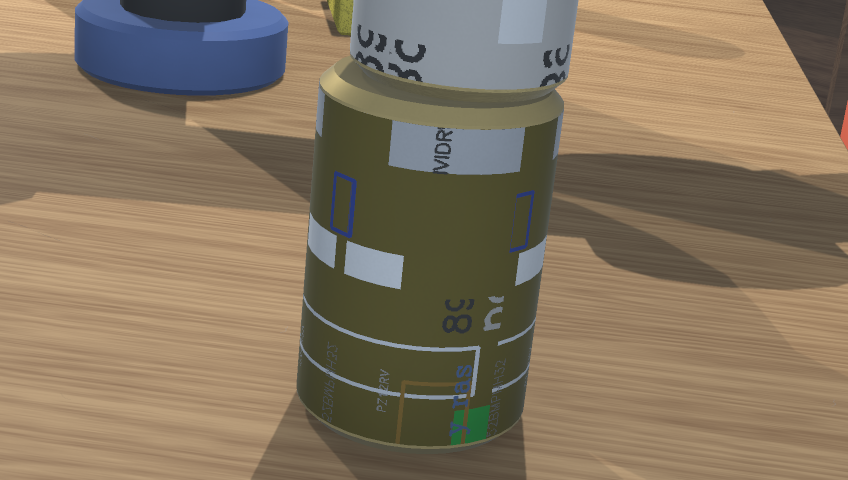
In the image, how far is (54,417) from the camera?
45.5 centimetres

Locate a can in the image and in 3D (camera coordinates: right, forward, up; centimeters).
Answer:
(423, 262), at (0.0, 42.9, -0.6)

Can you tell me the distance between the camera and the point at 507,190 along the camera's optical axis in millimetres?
428

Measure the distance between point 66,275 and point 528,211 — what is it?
20.5 centimetres

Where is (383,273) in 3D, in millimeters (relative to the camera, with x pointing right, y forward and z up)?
(-12, 433, -10)

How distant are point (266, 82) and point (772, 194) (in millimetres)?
281

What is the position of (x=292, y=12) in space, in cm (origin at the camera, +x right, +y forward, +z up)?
(-9.0, 101.7, 15.5)

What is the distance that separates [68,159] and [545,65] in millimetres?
324

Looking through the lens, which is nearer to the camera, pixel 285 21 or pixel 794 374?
pixel 794 374

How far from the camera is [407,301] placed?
1.423ft

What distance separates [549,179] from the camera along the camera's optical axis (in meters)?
0.444

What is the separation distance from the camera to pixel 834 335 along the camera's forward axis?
0.576 m

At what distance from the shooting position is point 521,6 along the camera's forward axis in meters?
0.413

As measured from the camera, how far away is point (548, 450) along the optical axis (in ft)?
1.529

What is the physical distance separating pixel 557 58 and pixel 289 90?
41.7cm

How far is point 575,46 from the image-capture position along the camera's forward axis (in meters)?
1.004

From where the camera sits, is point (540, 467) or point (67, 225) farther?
point (67, 225)

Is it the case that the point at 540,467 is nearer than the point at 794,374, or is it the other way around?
the point at 540,467
